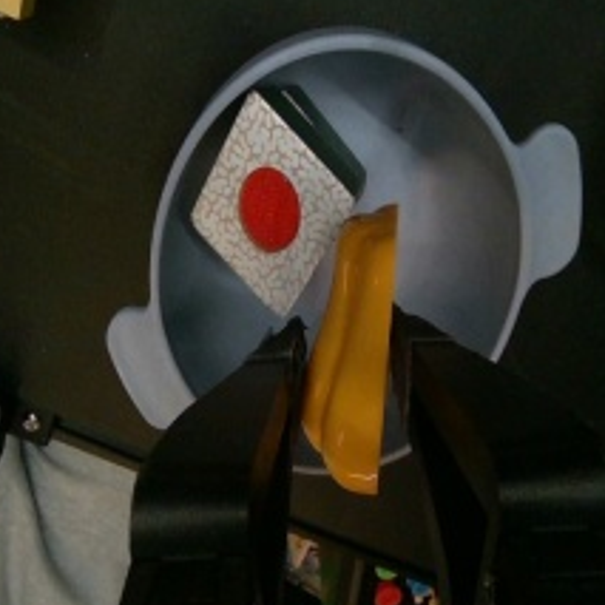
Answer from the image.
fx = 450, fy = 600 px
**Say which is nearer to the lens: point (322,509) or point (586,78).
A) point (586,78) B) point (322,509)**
A)

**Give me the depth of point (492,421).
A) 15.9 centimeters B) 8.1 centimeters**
B)

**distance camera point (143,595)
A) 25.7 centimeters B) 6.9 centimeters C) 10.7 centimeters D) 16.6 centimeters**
B)

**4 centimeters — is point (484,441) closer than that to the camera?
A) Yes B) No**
B)

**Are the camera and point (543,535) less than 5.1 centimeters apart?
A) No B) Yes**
A)

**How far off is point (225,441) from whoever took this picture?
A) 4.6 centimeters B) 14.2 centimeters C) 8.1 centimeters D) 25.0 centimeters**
C)

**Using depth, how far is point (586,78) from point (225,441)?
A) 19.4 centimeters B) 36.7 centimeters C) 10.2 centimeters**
A)

